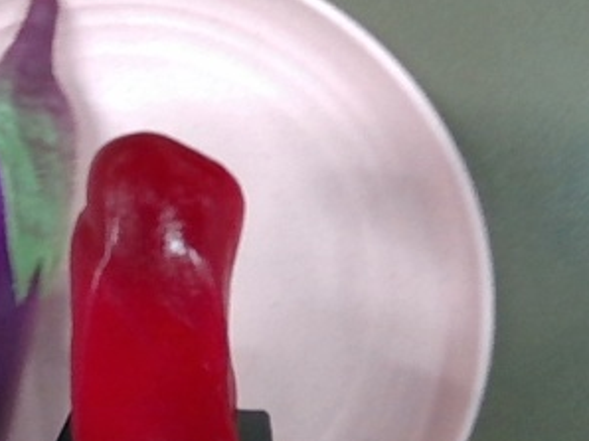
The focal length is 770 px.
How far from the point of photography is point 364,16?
8.72 inches

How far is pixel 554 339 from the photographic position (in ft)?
0.793

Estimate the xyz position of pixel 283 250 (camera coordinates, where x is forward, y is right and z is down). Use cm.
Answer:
(22.2, -0.4, 0.8)

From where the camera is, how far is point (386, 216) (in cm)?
21.9

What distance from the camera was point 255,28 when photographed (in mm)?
204

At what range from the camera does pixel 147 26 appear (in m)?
0.206

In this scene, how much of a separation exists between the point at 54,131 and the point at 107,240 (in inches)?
3.20

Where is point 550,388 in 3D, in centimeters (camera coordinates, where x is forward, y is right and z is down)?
(24.4, 7.7, 5.1)

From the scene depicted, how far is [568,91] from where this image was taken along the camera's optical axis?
0.757ft

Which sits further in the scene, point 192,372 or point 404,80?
point 404,80

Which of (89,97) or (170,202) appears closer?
(170,202)

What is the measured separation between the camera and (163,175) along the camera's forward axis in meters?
0.120

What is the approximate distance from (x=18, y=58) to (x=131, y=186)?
3.64 inches

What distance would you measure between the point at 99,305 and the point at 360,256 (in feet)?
0.380

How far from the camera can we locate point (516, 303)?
0.784 ft

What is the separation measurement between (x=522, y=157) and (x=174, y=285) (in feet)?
0.475

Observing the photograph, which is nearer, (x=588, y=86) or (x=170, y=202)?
(x=170, y=202)
